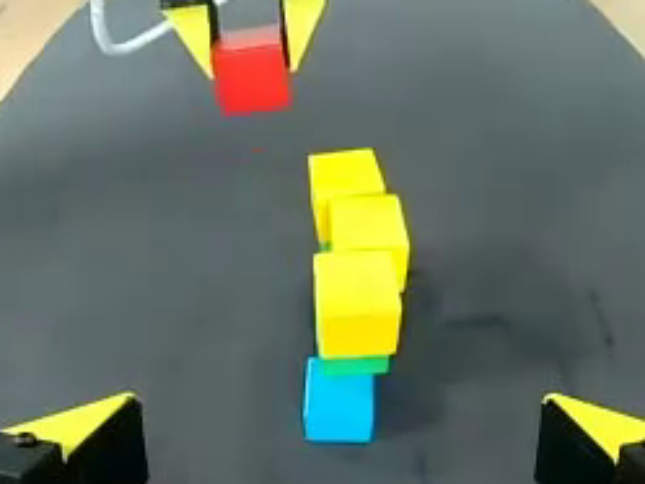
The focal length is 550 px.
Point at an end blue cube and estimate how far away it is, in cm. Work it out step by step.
Position in the image: (335, 399)
Endpoints: (304, 399), (374, 399)
Size in pixels = 374 − 304 = 70 px
Physical size ≈ 3.0 cm
Depth = focal length × physical size ÷ size in pixels = 550 × 3.0 ÷ 70 = 23.6 cm
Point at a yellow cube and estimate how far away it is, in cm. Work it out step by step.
Position in the image: (358, 301)
Endpoints: (357, 252), (357, 355)
Size in pixels = 355 − 252 = 103 px
Physical size ≈ 3.9 cm
Depth = focal length × physical size ÷ size in pixels = 550 × 3.9 ÷ 103 = 20.8 cm
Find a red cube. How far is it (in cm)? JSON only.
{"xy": [249, 60], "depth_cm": 22.5}
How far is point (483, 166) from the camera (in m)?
0.39
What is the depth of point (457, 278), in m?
0.31
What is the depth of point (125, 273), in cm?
31.5
